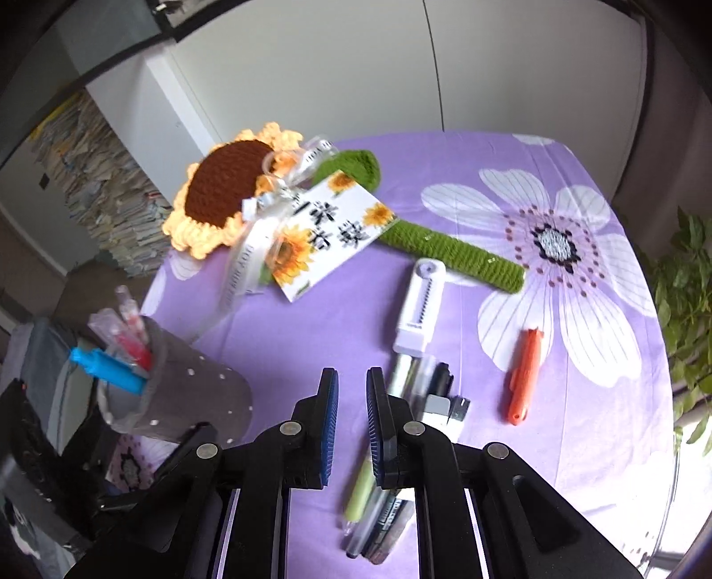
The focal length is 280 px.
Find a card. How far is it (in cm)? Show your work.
Location: (337, 218)
Edge pixels: (274, 264), (370, 193)
Span in pixels = sqrt((370 - 274)^2 + (264 - 193)^2) = 119 px
True span: about 10.1 cm
Depth = focal length * true span / span in pixels = 280 * 10.1 / 119 = 23.8 cm
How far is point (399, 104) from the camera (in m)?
0.440
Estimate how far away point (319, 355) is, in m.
0.197
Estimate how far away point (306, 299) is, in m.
0.224
